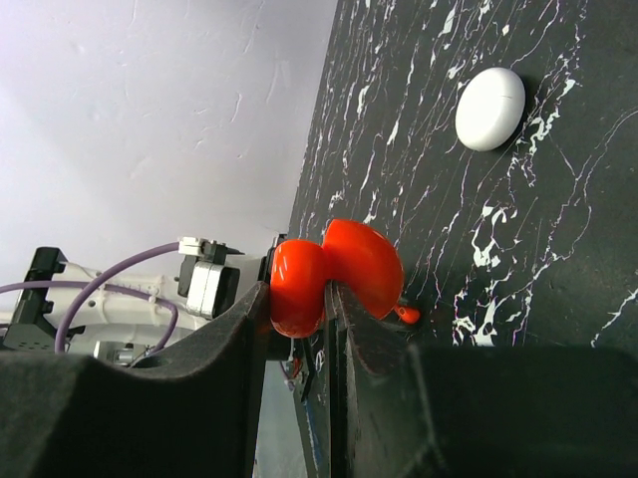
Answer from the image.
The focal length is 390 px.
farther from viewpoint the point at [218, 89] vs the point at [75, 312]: The point at [218, 89]
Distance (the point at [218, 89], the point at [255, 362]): 72.3 cm
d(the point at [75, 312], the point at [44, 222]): 49.5 cm
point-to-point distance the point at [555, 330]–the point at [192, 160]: 72.9 cm
